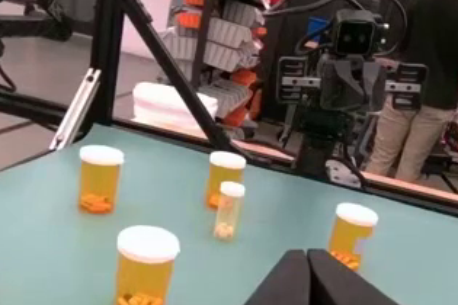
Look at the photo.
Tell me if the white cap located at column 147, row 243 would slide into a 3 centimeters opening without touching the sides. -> No
